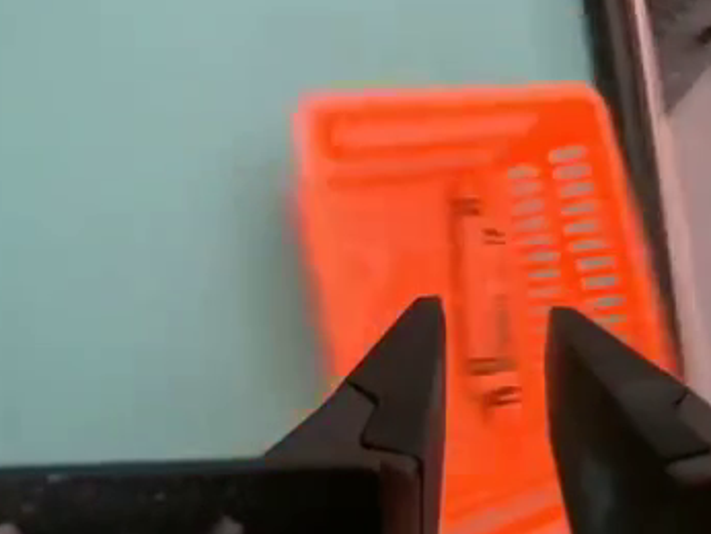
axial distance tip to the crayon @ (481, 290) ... 0.14 metres
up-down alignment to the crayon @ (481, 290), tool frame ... down: 0.06 metres
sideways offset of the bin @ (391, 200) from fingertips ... left: 0.03 metres
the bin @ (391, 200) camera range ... 0.25 metres
